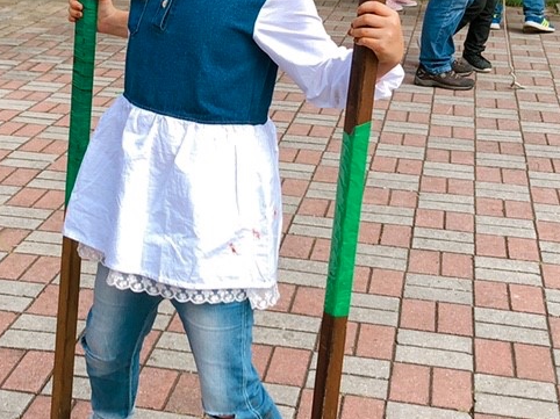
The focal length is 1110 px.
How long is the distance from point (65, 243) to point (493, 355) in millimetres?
1650

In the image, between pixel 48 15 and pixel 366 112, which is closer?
pixel 366 112

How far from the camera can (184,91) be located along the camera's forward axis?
85.6 inches

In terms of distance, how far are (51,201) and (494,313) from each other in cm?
187

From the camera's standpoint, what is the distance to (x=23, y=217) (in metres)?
4.44

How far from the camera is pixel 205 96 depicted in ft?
7.09

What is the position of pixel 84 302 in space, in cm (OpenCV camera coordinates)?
(-68, 32, 384)

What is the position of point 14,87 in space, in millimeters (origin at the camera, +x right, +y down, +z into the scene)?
(-1542, -705, 6342)

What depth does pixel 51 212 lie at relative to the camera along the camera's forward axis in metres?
4.51

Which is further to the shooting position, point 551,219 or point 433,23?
point 433,23

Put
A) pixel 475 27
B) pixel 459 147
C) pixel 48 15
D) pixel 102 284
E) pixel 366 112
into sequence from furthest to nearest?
pixel 48 15 > pixel 475 27 > pixel 459 147 > pixel 102 284 > pixel 366 112

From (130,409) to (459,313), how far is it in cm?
160

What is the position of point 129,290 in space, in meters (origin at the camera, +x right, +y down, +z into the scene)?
(-0.32, 0.17, 2.34)

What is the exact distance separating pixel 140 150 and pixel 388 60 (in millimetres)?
549

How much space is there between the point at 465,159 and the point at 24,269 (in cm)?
250

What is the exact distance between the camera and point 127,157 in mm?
2227

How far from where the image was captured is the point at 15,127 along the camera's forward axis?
5.60m

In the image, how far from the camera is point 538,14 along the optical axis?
8748 millimetres

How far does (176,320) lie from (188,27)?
1.71 metres

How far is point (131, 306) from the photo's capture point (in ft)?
7.77

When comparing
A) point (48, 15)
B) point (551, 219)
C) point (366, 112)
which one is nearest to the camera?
point (366, 112)

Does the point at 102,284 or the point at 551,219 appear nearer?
the point at 102,284

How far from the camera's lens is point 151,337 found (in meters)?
3.56
